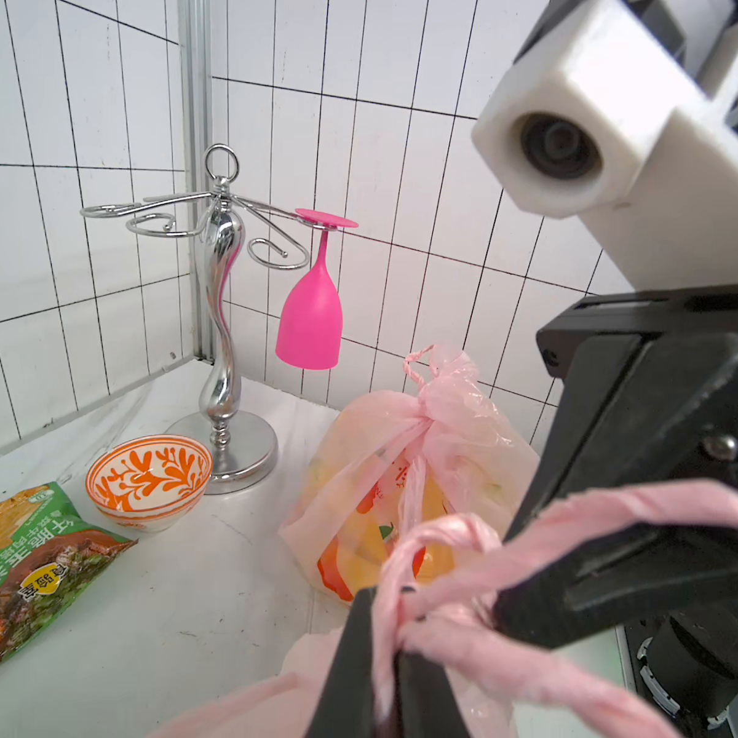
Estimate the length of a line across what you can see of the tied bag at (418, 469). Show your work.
Real size ≈ 23.2 cm
Endpoints: (295, 554), (499, 414)
Size in the image = √((499 - 295)² + (554 - 414)²) = 247 px
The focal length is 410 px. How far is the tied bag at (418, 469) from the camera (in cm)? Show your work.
Depth = focal length · real size / size in the image = 410 · 23.2 / 247 = 38.5 cm
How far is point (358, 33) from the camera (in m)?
0.546
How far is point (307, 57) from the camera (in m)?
0.576
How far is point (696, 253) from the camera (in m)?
0.102
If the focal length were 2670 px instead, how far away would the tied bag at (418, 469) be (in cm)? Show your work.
Depth = focal length · real size / size in the image = 2670 · 23.2 / 247 = 250.8 cm
